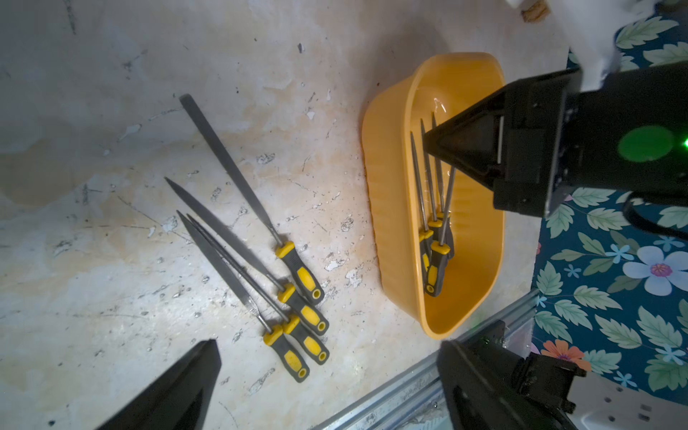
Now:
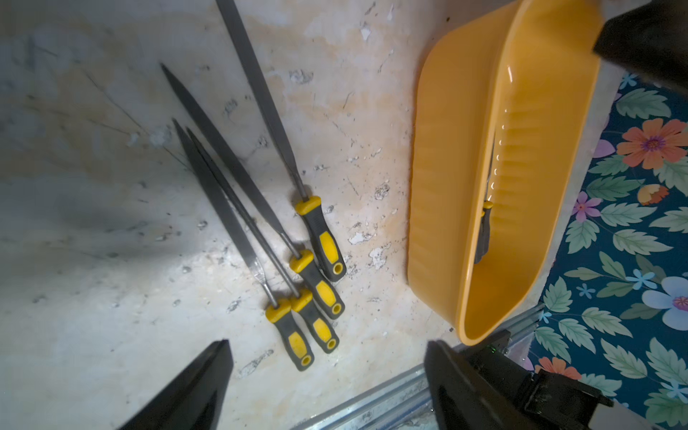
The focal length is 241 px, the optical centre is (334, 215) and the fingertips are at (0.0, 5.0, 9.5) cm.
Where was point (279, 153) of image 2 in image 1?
[257, 215]
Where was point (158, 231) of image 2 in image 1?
[174, 290]
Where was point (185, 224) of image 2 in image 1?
[193, 282]
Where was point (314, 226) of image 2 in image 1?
[291, 264]
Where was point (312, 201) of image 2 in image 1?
[287, 246]
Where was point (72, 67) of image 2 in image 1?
[110, 195]
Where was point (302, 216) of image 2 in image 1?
[281, 258]
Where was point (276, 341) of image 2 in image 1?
[276, 361]
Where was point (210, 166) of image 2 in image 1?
[206, 237]
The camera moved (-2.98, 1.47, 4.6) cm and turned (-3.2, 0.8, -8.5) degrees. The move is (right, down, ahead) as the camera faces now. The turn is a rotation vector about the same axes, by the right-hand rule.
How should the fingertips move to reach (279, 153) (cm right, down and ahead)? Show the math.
Match in image 1: (257, 215)
Lens distortion: small, but non-square pixels can throw off triangulation
Depth: about 14.2 cm
Right of the camera: about -3.3 cm
Down from the camera: about -3.5 cm
From the fingertips = (right, down, depth) - fingertips = (-3.3, -3.5, 14.2) - (0.0, 5.0, 9.5) = (-3.3, -8.5, 4.7) cm
Between the fingers? no
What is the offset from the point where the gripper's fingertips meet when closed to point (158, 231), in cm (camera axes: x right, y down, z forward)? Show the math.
Match in image 1: (174, 290)
Lens distortion: small, but non-square pixels can throw off triangulation
Depth: about 12.0 cm
Right of the camera = (x - centre x) * depth / focal length = (158 - 334) * 12.0 / 241 = -8.8 cm
Down from the camera = (y - centre y) * depth / focal length = (231 - 215) * 12.0 / 241 = 0.8 cm
From the fingertips = (right, down, depth) - fingertips = (-8.8, 0.8, 12.0) - (0.0, 5.0, 9.5) = (-8.8, -4.2, 2.5) cm
Between the fingers? no
